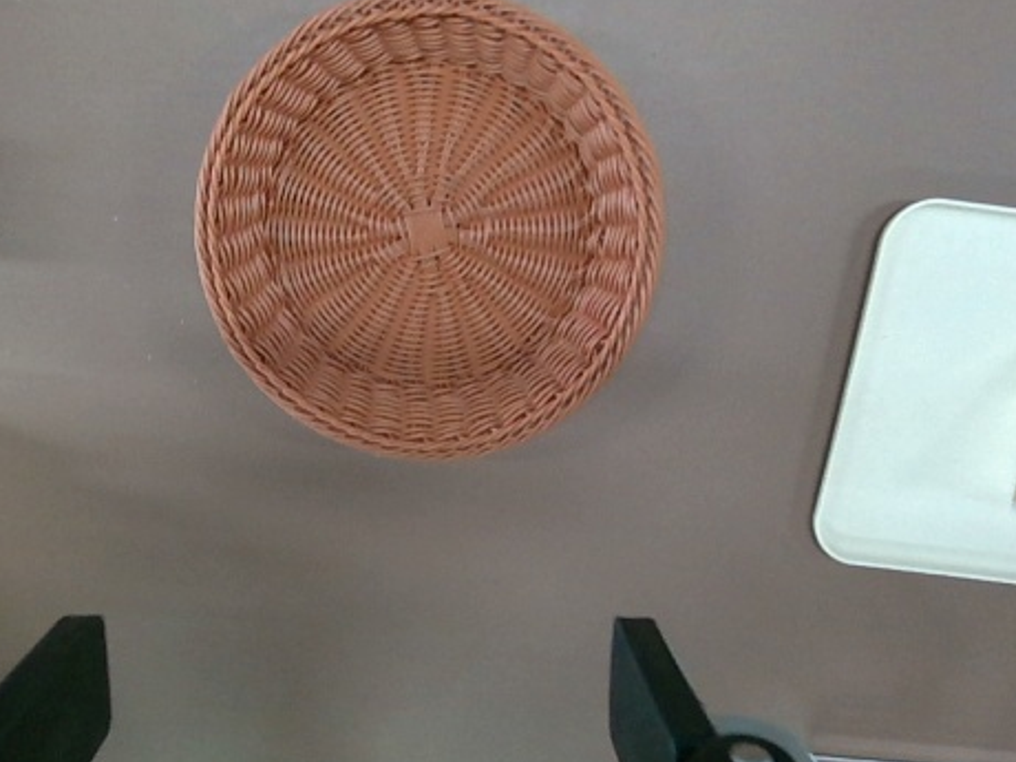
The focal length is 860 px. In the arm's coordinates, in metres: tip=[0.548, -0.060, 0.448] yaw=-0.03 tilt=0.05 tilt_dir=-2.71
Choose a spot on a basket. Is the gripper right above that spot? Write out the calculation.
Basket: at (431, 195)
Spot straight below the gripper: (435, 314)
Gap right in the image ≈ -0.002 m
Gap up in the image ≈ 0.080 m
Image right, in the arm's axes = (cos(yaw), sin(yaw)) = (cos(-0.03), sin(-0.03)) = (1.000, -0.030)
Image up, in the arm's axes = (-sin(yaw), cos(yaw)) = (0.030, 1.000)
Move = gap right * image right + gap up * image up = -0.002 * (1.000, -0.030) + 0.080 * (0.030, 1.000) = (0.000, 0.080) m
Goal = tip + move = (0.548, -0.060) + (0.000, 0.080) = (0.548, 0.020) m
Distance to move = sqrt(0.000^2 + 0.080^2) = 0.080 m
Lined up (within 0.02 m)? 0.080 >= 0.02, so no
